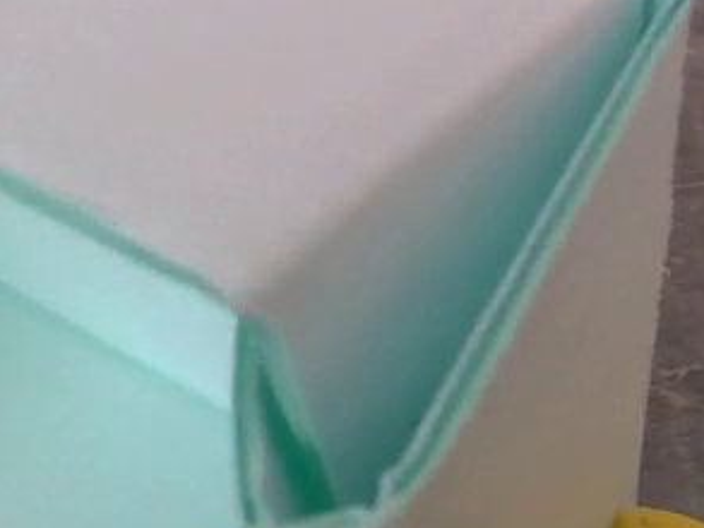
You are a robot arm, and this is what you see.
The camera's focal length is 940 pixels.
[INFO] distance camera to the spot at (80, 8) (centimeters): 7
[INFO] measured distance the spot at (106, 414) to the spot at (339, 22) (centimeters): 15
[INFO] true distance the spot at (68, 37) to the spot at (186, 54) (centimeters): 1
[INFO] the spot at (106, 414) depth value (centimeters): 20
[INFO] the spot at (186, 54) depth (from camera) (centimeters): 7
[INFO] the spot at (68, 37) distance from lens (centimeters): 7
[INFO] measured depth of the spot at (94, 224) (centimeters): 6
